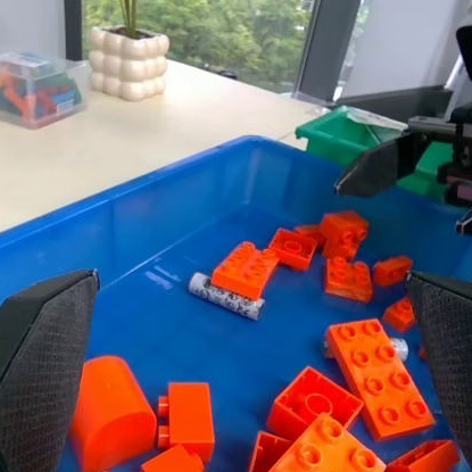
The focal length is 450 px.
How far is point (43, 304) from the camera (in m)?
0.075
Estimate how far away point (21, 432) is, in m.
0.064
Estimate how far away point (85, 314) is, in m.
0.094
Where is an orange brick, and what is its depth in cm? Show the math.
Pixel: (397, 411)
Opposite edges: (350, 323), (406, 433)
Span in pixels = √((406 − 350)² + (433 − 323)²) = 123 px
Real span ≈ 6.0 cm
Depth = focal length × real span / span in pixels = 450 × 6.0 / 123 = 22.0 cm
